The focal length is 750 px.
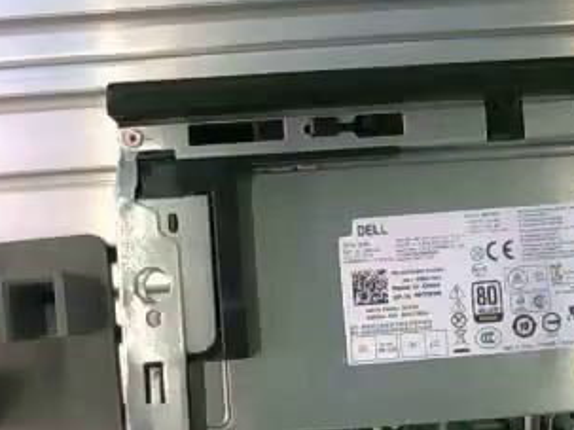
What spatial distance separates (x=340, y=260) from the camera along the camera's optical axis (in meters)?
0.219

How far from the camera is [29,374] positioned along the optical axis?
1.208ft

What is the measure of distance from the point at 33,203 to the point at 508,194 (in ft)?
0.830

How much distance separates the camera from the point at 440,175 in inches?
8.67

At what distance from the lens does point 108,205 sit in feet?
1.256

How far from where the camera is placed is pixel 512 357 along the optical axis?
214 mm

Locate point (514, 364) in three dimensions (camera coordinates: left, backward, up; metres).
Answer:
(-0.067, -0.214, -0.044)

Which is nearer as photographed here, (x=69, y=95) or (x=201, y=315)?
(x=201, y=315)

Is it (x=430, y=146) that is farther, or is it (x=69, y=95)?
(x=69, y=95)

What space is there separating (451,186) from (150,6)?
232 mm

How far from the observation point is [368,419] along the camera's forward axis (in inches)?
8.41

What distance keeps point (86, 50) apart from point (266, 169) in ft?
0.688

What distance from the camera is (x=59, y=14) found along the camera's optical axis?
39.6cm

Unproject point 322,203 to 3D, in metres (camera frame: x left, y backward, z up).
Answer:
(-0.011, -0.221, 0.003)

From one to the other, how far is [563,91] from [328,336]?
0.318 ft

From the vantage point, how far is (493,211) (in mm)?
219

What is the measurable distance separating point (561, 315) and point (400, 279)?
49 millimetres

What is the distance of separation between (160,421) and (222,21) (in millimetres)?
246

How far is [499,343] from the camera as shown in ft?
0.705

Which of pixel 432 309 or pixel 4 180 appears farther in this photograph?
pixel 4 180

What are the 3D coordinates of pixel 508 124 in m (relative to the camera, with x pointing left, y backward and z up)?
(-0.063, -0.214, 0.026)
